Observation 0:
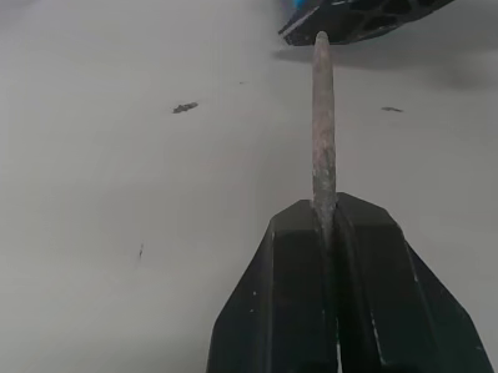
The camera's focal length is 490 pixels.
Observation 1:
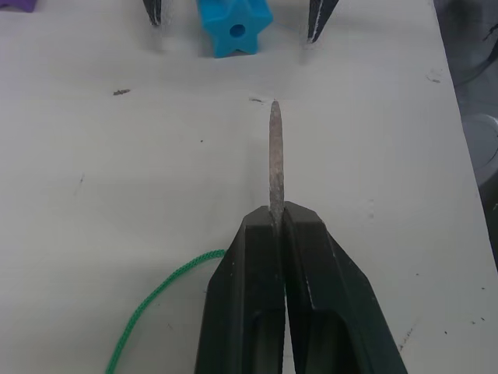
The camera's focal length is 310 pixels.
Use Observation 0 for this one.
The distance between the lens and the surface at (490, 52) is 6 inches.
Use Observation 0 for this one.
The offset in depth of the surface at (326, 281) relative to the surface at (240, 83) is -3 inches.
